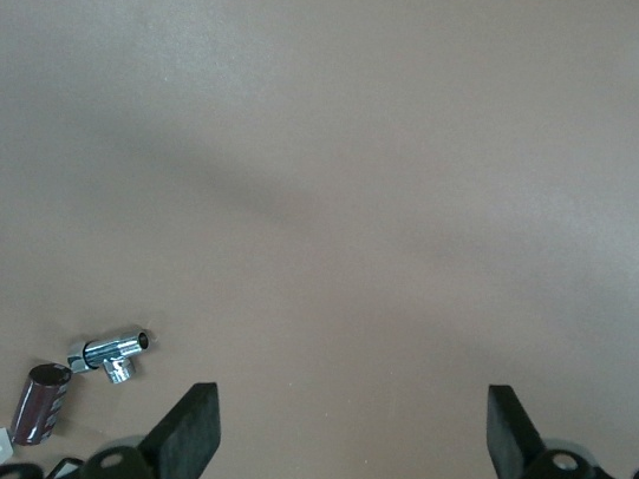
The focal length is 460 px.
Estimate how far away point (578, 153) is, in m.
0.365
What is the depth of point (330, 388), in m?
0.399
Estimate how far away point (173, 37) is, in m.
0.341
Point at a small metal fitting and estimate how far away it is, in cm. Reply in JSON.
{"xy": [109, 353], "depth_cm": 37.0}
